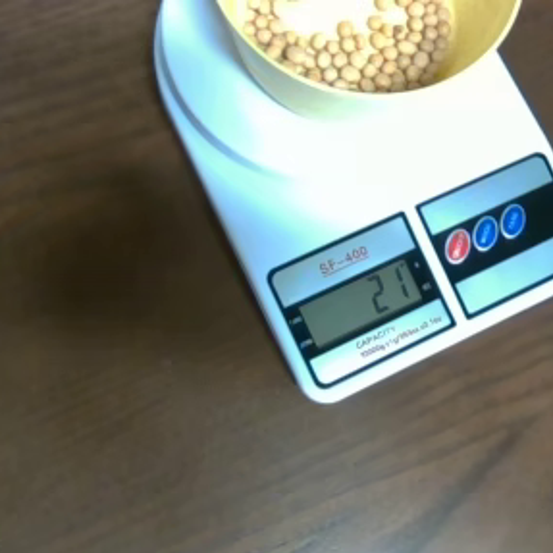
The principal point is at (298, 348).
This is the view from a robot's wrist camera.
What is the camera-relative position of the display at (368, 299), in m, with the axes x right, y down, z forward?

(0.030, -0.021, 0.271)

